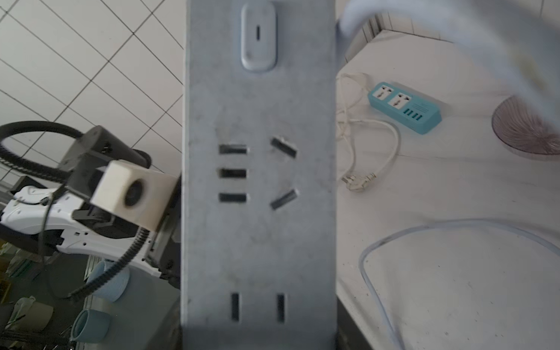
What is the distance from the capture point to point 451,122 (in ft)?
1.671

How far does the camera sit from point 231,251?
0.257 feet

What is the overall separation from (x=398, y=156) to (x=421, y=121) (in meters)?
0.073

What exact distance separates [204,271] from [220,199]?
0.068 ft

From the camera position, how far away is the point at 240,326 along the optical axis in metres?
0.080

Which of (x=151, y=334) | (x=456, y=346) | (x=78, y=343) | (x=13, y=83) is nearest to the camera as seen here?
(x=456, y=346)

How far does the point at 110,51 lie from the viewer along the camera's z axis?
525mm

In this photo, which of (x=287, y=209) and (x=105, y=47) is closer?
(x=287, y=209)

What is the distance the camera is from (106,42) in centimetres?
51.4

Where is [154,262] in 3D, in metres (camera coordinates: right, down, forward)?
(-0.114, 0.073, 0.222)

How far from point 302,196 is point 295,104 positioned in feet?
0.087

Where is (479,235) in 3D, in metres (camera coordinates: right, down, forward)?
(0.290, 0.081, 0.407)

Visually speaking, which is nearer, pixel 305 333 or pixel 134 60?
pixel 305 333

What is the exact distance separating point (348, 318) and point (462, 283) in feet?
1.283

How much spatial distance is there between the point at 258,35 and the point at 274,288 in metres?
0.073

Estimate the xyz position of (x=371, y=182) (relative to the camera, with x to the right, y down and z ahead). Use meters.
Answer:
(0.181, 0.013, 0.533)

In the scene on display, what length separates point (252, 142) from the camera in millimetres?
77

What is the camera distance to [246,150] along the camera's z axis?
7.7cm

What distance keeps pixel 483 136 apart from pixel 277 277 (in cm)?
53.0

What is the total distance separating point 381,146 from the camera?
0.562 meters

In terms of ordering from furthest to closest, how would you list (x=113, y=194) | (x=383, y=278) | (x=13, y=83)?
(x=13, y=83) → (x=383, y=278) → (x=113, y=194)

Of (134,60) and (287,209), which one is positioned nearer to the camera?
(287,209)

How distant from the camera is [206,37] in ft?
0.237
